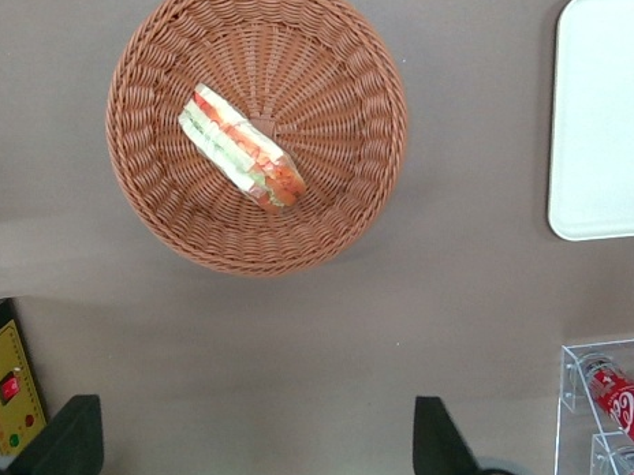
How far forward of the tool tip is the basket at (149, 52), along the tool axis? Say it as you would aloud.
Thirty-eight centimetres.
Please give the three-axis offset from the jaws to the sandwich at (241, 146). Say it as you would aloud.
Left: four centimetres / up: eight centimetres / forward: thirty-two centimetres.
Give the horizontal offset in the image from the fingertips to the basket at (149, 52). Say it as you would aloud.
Left: thirteen centimetres.
